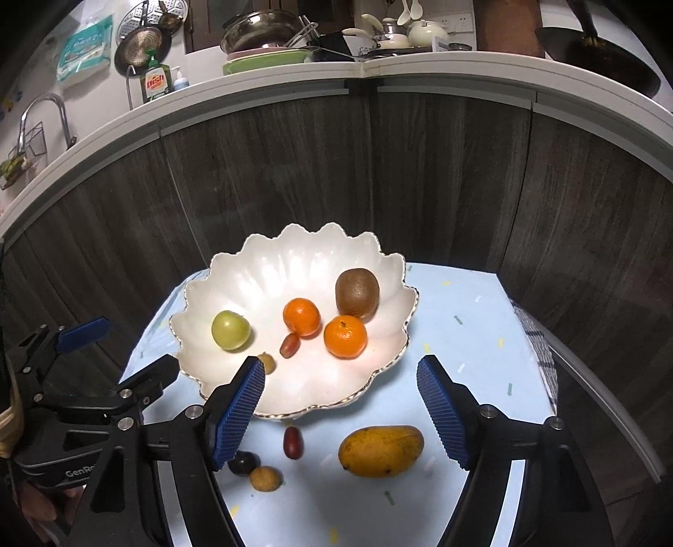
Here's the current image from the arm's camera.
Question: From the camera's viewpoint, is pixel (262,370) closer in than pixel (298,108)? (yes/no)
Answer: Yes.

Question: Pixel (504,227) is how far from the camera? Give it in inches. Digits only.
Answer: 13.4

Question: For the log: distance between pixel (268,93) and pixel (321,278)? Give it in inches. Digits only.
Answer: 14.9

Question: Compute the norm of the vector from pixel (504,227) to pixel (298,108). Give it in inches. Digits only.
Answer: 17.5

Question: how far past pixel (525,217) is pixel (268,93), depth-wise
Give it in inches. Digits only.
Answer: 3.1

Question: Which object, pixel (133,399) or pixel (321,278), has more distance to the camera?
Answer: pixel (321,278)

